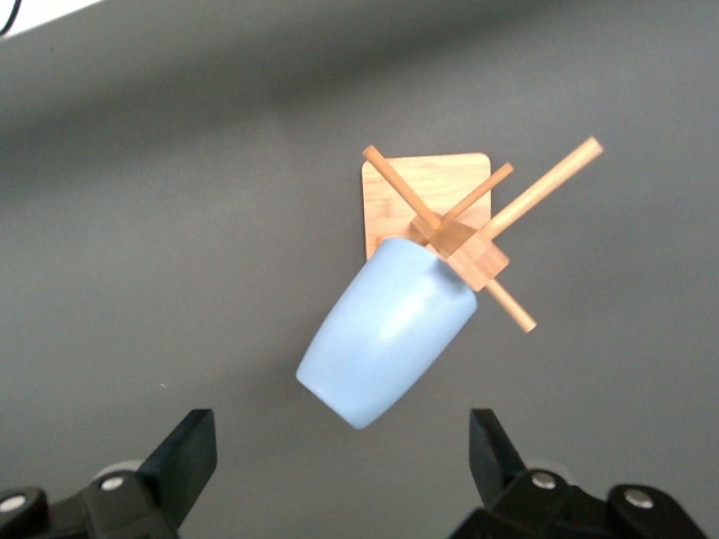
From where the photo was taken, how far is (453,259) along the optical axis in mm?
235

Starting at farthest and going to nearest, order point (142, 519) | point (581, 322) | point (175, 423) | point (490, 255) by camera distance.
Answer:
point (175, 423) → point (581, 322) → point (490, 255) → point (142, 519)

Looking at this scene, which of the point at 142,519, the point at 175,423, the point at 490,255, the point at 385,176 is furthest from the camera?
the point at 175,423

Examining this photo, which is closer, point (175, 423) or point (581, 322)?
point (581, 322)

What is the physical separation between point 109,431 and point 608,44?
33.80 inches

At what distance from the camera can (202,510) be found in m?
0.654

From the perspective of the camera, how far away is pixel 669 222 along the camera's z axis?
0.552 metres

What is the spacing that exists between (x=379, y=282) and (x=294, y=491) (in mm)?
507

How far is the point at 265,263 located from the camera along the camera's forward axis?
0.589m

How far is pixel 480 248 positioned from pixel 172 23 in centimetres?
53.3

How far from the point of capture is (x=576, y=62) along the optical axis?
0.528m

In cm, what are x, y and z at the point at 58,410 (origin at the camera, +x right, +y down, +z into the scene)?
(-45.3, 20.8, 64.1)

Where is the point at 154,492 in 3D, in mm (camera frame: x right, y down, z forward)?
(-54, 57, 111)

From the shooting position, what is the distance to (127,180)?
22.92 inches

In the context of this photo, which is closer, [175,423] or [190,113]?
[190,113]

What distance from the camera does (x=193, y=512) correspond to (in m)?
0.655

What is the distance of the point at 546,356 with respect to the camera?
0.589 metres

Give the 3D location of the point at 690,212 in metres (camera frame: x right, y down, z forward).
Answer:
(0.417, -0.075, 0.549)

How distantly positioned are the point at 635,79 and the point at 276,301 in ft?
1.754

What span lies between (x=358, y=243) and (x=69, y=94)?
43.0cm

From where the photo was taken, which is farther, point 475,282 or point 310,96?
point 310,96

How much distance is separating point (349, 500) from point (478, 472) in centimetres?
57.2

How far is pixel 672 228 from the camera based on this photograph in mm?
553
